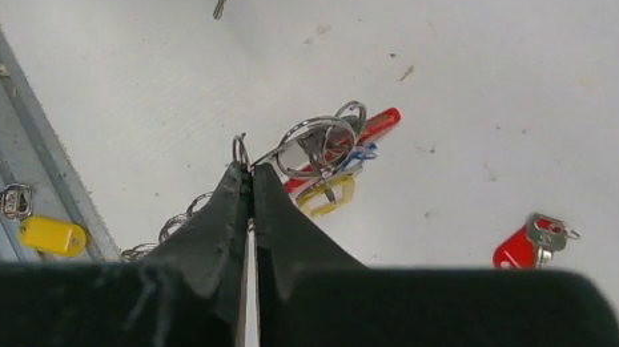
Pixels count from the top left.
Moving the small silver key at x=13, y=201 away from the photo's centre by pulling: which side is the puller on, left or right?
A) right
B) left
B

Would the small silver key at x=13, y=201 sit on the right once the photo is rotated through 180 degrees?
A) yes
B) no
A

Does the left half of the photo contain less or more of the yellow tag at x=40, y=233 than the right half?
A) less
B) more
B

